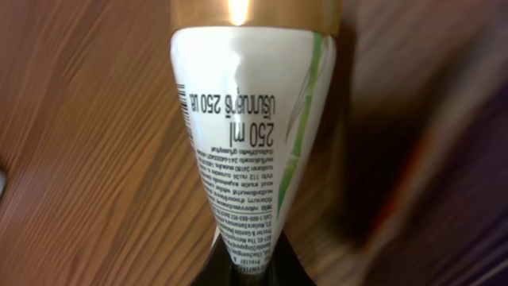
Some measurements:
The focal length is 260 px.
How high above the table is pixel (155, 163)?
0.0 cm
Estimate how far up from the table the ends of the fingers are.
5.4 cm
